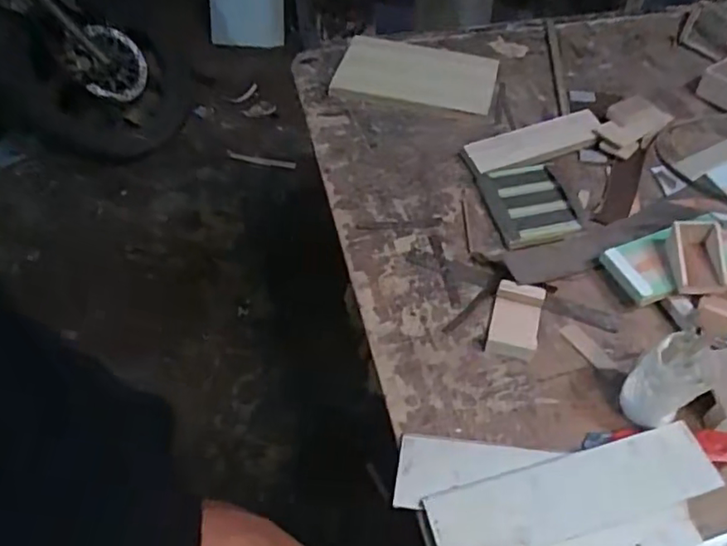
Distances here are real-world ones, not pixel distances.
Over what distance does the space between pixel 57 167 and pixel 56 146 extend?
0.058 meters

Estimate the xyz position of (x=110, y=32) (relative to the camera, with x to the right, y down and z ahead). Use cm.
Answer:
(-68.1, -65.7, 169.8)

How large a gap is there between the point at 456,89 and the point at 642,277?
15.33 inches

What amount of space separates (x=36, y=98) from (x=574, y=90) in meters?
1.424

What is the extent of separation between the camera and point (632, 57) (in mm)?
928

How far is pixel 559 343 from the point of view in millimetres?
610

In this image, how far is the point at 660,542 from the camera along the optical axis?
0.469 m

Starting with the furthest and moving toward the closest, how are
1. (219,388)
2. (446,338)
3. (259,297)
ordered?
(259,297), (219,388), (446,338)

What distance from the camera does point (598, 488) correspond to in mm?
494

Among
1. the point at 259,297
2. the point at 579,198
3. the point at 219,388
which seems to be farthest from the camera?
the point at 259,297

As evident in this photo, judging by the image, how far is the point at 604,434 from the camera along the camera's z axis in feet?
1.748

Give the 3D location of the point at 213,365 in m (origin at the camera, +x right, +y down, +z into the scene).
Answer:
(-0.354, 0.223, 1.459)

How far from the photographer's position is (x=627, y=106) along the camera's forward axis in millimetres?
793

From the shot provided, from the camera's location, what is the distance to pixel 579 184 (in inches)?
29.60

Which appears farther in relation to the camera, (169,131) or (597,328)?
(169,131)

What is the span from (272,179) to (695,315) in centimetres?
140.6

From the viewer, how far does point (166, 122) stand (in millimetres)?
1917

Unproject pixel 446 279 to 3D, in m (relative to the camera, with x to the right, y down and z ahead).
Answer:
(0.098, 0.007, 0.671)

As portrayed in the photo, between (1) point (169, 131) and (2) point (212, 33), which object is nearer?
(1) point (169, 131)

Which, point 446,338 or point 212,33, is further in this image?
point 212,33

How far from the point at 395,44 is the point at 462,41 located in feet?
0.398

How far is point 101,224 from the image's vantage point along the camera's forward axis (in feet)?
5.555

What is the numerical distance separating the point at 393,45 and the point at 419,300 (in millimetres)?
476
